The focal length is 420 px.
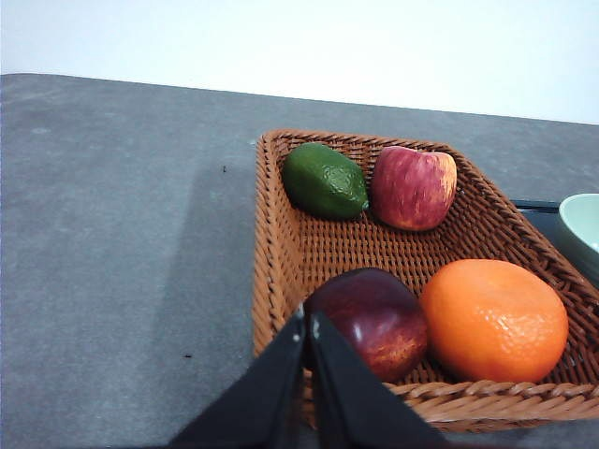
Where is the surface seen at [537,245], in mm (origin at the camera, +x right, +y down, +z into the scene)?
(152, 15, 287)

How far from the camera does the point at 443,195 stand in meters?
0.342

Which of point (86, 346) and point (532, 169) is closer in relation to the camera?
point (86, 346)

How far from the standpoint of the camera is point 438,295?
0.235 metres

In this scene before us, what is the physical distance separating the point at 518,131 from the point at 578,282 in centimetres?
52.5

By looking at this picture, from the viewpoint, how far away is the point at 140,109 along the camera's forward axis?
57.8cm

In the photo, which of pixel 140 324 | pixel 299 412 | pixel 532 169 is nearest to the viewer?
pixel 299 412

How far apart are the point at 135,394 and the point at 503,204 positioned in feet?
0.931

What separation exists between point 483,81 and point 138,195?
1.983 feet

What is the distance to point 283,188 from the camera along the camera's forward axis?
36.9cm

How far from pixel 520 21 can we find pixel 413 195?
0.517 metres

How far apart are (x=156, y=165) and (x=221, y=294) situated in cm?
21.2

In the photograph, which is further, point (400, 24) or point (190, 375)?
point (400, 24)

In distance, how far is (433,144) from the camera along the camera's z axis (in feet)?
1.376

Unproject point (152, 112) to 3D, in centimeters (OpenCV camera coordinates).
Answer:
(-21.4, -14.9, 57.3)

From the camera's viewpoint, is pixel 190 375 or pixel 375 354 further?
pixel 190 375

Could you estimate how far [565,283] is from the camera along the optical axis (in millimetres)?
262

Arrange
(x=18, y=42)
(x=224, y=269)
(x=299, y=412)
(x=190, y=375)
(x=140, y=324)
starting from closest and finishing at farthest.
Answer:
1. (x=299, y=412)
2. (x=190, y=375)
3. (x=140, y=324)
4. (x=224, y=269)
5. (x=18, y=42)

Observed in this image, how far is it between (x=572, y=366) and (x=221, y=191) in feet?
1.042

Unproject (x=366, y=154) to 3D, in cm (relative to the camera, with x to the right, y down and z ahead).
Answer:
(5.4, -6.8, 41.5)

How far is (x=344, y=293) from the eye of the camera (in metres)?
0.210

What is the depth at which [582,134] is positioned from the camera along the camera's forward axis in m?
0.742

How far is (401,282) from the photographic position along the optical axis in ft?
0.749
